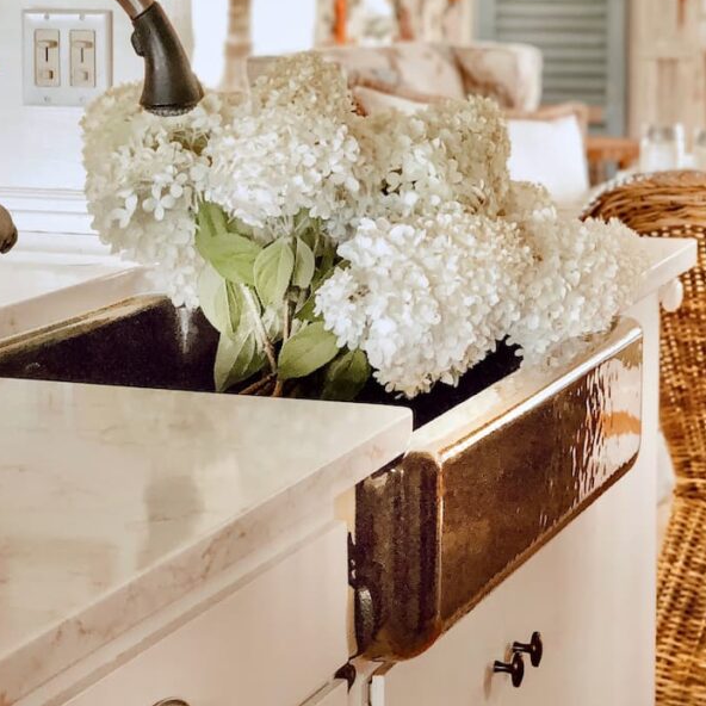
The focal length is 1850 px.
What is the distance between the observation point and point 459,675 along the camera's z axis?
1482 mm

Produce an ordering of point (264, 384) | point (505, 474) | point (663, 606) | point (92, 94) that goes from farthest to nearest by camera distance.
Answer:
point (663, 606) > point (92, 94) > point (264, 384) > point (505, 474)

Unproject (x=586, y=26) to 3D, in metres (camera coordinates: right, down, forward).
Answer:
(0.91, -1.28, 7.25)

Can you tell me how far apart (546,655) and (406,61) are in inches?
180

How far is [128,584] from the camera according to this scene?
3.10 feet

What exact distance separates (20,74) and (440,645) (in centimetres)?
116

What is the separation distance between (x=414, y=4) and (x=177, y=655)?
6.35 metres

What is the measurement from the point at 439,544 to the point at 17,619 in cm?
46

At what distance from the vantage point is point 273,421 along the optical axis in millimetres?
1305

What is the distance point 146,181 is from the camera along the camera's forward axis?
1551 millimetres

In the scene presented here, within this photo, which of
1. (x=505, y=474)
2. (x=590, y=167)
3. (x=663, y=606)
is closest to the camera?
(x=505, y=474)

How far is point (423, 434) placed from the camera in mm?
1343

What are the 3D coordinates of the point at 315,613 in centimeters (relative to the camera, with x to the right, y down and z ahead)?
(-2, 17, 121)

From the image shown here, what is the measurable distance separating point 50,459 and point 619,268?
663 mm

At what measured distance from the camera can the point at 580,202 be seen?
4919 mm

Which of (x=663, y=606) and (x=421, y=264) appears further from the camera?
(x=663, y=606)

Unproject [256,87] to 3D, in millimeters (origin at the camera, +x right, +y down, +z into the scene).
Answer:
(-82, -226, 1575)

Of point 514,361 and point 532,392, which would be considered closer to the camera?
point 532,392

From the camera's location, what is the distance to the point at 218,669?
1.07 meters

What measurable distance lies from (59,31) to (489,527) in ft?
3.72

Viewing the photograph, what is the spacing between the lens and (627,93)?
23.9 ft

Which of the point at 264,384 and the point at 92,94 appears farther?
the point at 92,94

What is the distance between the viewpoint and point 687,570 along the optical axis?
9.84 ft
